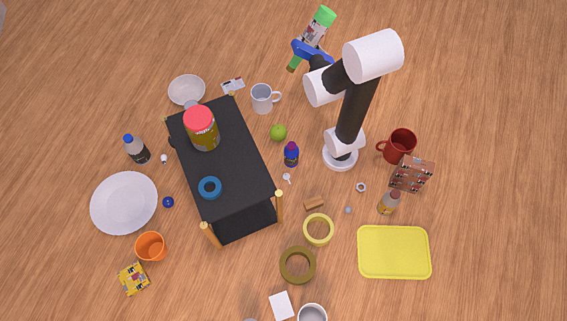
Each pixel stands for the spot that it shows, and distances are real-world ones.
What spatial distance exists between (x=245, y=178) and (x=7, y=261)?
0.849m

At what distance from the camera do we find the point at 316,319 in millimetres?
1171

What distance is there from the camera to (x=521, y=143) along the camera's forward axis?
1416 mm

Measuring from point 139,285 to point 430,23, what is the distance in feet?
4.929

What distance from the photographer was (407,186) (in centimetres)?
129.9

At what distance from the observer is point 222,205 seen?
1037 millimetres

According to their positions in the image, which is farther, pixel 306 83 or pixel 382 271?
pixel 382 271

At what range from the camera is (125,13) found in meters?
1.687

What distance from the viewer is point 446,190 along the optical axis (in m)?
1.342

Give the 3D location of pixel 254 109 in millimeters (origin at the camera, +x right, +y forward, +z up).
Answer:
(-109, 1465, 192)

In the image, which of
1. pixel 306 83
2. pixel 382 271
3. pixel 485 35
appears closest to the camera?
pixel 306 83

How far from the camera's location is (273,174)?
137.2 centimetres

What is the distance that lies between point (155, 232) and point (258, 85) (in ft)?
2.035

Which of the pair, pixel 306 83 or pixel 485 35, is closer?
pixel 306 83

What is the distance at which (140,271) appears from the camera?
1209 mm

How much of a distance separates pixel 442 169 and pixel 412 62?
0.469 meters

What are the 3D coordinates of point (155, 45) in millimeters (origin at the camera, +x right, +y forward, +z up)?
(-529, 1614, 476)

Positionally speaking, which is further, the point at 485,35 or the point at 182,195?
the point at 485,35

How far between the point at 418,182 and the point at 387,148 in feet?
0.527

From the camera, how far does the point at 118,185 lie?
1.351 metres

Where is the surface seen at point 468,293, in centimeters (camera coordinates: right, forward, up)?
(56.9, 120.3, -41.0)

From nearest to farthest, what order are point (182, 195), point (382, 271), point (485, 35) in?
point (382, 271), point (182, 195), point (485, 35)

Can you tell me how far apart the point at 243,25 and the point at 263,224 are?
0.873 m
